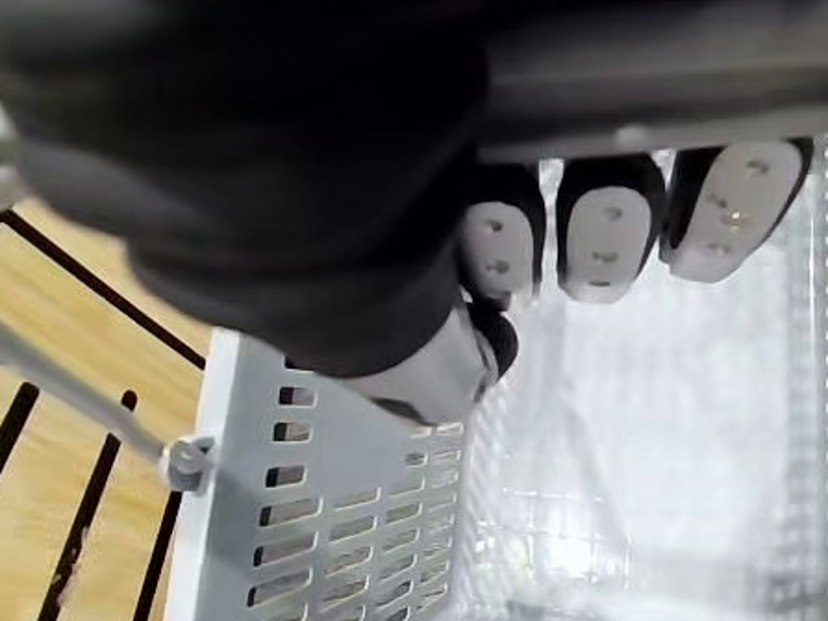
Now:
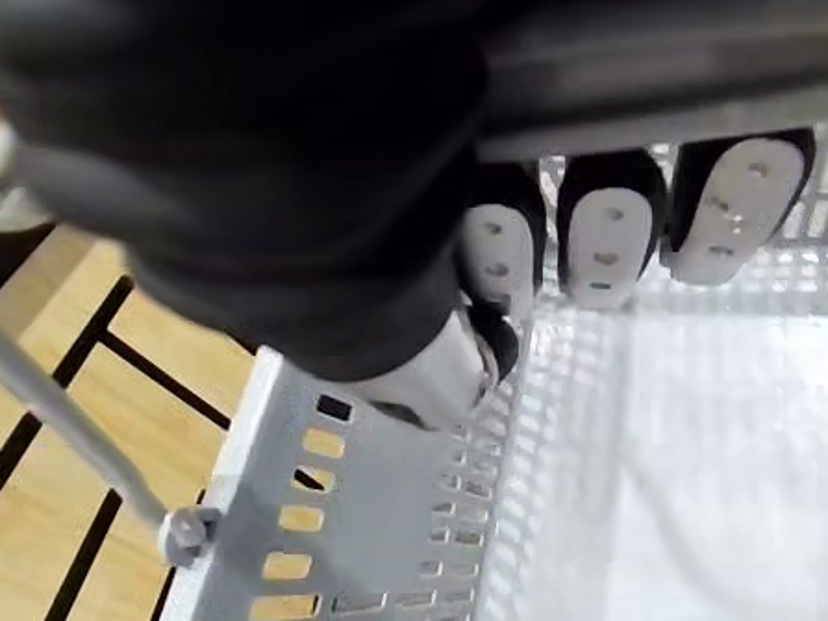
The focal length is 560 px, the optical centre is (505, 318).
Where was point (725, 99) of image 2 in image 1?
on the gripper
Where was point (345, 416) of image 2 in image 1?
hidden
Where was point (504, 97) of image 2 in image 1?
on the gripper
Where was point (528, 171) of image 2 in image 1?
on the gripper
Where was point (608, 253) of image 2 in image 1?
on the gripper
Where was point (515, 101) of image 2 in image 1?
on the gripper
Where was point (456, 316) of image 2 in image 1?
on the gripper
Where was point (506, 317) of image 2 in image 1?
on the gripper
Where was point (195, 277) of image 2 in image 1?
on the gripper
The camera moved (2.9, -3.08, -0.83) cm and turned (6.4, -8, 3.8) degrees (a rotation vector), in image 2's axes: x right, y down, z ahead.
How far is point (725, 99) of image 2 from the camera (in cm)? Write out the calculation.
Match in image 1: it moves with the camera, so can't triangulate
Estimated depth ≈ 6.1 cm
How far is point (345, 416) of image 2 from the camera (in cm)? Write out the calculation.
Match in image 1: hidden, so can't triangulate
Estimated depth ≈ 22.5 cm
